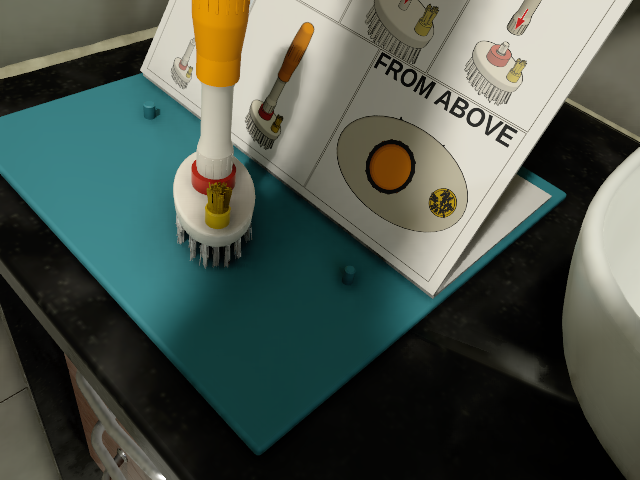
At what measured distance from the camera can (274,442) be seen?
0.312m

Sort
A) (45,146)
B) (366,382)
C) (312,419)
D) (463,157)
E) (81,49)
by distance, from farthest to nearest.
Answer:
(81,49) → (45,146) → (463,157) → (366,382) → (312,419)

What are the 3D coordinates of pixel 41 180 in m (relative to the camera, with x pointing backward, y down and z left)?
(-0.416, -0.041, 0.192)

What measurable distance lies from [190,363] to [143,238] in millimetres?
101

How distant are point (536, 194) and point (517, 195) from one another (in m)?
0.018

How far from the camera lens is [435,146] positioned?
385mm

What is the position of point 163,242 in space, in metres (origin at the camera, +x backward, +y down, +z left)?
(-0.393, 0.002, 0.102)

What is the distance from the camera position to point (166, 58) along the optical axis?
0.504 m

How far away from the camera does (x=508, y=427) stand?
1.130ft

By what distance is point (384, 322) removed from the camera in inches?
14.72

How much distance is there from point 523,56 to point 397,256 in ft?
0.474

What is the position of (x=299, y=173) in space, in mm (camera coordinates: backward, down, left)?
(-439, -48, 15)

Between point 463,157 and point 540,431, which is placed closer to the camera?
point 540,431

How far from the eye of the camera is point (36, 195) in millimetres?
405

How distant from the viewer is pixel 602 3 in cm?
33.3

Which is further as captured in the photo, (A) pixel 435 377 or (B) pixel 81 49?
(B) pixel 81 49

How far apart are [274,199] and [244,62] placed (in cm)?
11.2

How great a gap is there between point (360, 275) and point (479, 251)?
0.304ft

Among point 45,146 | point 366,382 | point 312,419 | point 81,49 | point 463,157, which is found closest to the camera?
point 312,419

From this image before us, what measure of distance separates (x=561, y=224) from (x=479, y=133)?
0.511ft

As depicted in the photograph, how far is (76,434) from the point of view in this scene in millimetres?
889

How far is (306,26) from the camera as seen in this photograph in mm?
432

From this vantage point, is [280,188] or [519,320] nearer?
[519,320]
